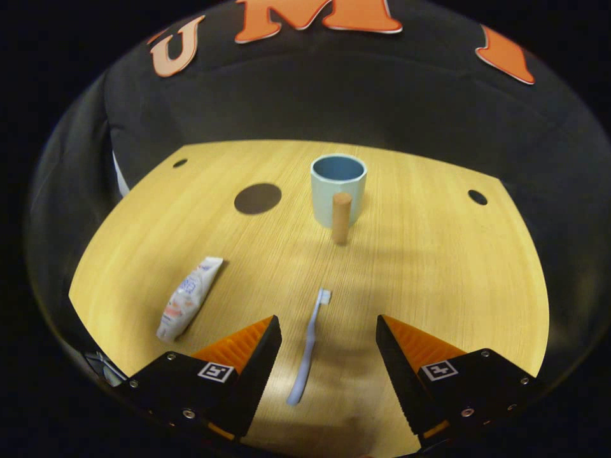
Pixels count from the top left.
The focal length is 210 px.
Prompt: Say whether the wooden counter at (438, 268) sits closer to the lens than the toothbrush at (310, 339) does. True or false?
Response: false

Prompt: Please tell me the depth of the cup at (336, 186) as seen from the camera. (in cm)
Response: 25.7 cm

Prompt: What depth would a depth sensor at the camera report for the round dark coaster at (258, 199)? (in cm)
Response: 39.0 cm

